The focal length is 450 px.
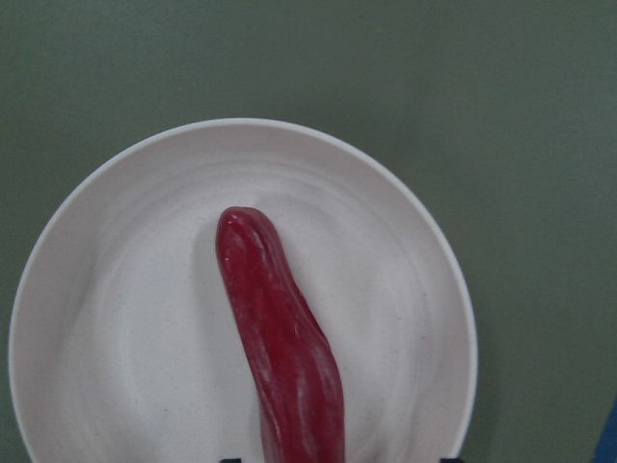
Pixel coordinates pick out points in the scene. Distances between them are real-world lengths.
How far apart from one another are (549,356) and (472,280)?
4.8 cm

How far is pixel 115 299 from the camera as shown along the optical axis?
214 millimetres

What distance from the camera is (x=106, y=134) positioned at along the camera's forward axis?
224 millimetres

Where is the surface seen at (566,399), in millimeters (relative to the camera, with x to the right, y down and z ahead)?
(117, 75, 202)

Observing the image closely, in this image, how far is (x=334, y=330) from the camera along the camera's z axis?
20.6 centimetres

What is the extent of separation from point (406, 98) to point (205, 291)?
13.2 centimetres

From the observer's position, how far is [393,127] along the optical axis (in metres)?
0.21

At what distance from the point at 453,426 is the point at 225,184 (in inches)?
5.64

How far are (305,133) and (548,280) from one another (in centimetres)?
12.8

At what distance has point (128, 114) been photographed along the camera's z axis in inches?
8.77

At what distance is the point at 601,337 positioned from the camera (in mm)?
201

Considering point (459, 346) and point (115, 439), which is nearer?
point (459, 346)

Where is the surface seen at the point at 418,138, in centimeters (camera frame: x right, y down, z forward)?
(5.2, -4.4, 21.0)

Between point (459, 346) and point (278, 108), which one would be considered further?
point (278, 108)

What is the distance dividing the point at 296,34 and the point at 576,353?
197 mm

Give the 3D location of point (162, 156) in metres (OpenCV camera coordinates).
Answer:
(-0.064, -0.034, 0.196)

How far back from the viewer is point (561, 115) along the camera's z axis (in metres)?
0.20

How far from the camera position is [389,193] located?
0.607 ft

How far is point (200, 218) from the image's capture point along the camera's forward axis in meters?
0.21

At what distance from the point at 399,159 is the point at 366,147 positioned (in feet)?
0.05

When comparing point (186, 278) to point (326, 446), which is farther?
point (186, 278)
